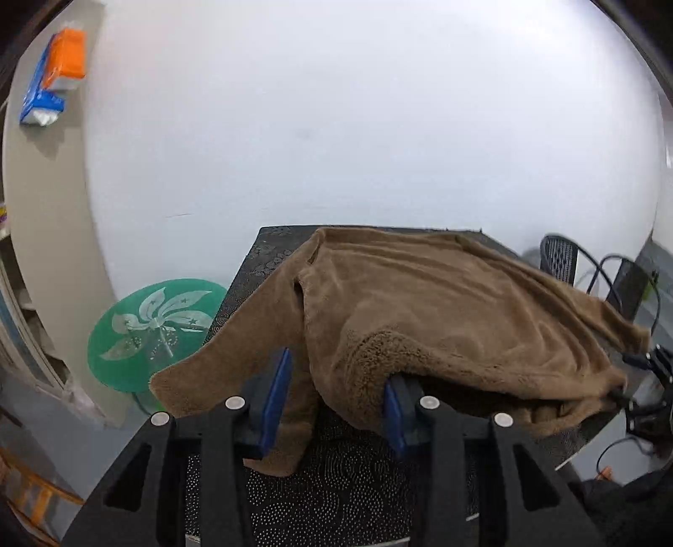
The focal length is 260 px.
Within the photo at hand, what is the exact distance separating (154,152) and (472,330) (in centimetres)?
101.1

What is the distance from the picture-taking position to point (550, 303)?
0.311m

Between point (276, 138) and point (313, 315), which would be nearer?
point (313, 315)

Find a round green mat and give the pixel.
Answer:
(155, 332)

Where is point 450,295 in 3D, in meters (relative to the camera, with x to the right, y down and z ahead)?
(0.178, 0.018, 0.370)

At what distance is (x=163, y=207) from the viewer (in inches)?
28.80

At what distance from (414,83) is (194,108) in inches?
26.95

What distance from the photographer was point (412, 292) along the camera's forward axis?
0.371 m

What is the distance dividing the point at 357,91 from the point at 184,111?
0.553m

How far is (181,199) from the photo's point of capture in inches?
28.53

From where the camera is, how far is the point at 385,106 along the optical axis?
2.012 ft

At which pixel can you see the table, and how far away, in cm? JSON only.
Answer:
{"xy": [348, 475], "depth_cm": 16.0}

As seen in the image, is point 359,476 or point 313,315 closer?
point 359,476

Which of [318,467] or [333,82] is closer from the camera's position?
[318,467]

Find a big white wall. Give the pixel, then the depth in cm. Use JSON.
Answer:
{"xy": [358, 126], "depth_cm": 64.4}

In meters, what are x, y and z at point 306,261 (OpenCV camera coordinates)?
(-0.053, -0.041, 0.469)

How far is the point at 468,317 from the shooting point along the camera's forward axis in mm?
318

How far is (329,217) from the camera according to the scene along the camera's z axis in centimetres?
77.8

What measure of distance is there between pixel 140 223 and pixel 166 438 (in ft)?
3.289

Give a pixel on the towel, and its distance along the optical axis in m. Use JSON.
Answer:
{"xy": [442, 306], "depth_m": 0.340}

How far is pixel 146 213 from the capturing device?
2.402 feet
